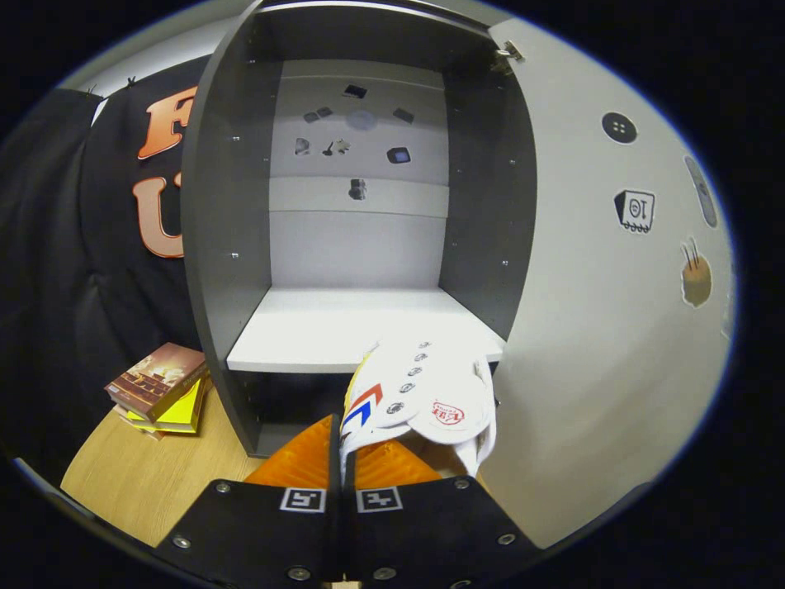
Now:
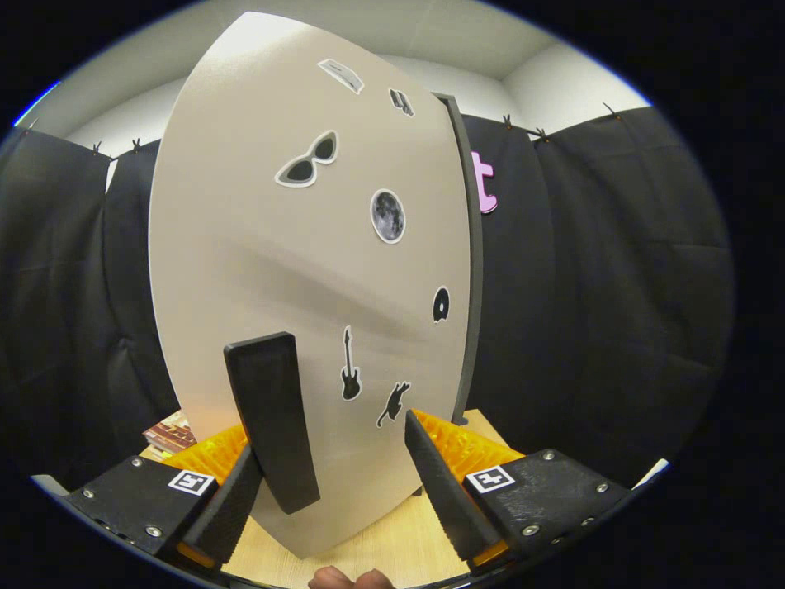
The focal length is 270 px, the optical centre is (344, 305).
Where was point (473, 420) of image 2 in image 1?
hidden
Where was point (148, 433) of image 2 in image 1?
[111, 387]
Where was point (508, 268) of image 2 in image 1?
hidden
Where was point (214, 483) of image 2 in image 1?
on the gripper
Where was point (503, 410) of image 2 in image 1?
hidden
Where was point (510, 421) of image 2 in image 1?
hidden
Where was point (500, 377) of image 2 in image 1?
hidden
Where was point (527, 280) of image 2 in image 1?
hidden
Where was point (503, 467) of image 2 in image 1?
on the gripper
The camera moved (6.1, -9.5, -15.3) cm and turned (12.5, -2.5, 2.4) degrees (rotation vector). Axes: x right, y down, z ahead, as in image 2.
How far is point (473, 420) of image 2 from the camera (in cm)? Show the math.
Same point in image 1: hidden, so can't triangulate
Depth by eye ≈ 77.1 cm
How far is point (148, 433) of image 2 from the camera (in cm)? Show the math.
Same point in image 1: (111, 387)
Lens distortion: too large to triangulate
Depth by eye ≈ 51.1 cm
